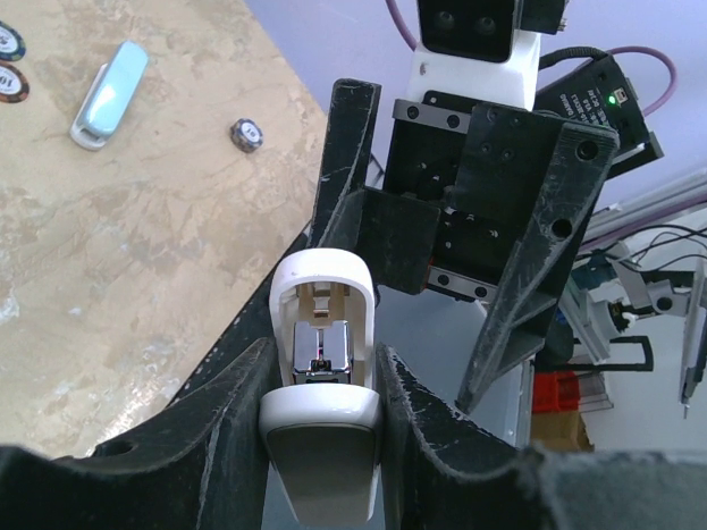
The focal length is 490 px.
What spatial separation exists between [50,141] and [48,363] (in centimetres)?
19.4

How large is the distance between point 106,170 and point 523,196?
0.389 metres

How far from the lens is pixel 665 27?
614 millimetres

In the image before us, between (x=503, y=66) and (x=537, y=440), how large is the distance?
2.641 metres

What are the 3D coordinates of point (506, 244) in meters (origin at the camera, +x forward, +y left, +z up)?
(0.241, -0.076, 0.010)

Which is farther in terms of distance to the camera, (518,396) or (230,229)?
(518,396)

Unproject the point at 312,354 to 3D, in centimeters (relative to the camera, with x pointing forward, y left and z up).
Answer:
(12.4, 1.0, -2.3)

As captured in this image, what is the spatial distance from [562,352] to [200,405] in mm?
1875

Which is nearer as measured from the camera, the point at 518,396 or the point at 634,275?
the point at 634,275

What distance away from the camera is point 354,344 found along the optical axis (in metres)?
0.136

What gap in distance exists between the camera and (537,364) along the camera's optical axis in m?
1.821

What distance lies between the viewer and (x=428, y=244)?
24.5 cm

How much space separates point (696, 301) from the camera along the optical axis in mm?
668

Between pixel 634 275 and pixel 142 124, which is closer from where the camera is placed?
pixel 142 124

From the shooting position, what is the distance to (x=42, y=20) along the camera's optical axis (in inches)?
17.91

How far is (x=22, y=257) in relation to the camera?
370mm

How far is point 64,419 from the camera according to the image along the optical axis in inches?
13.87
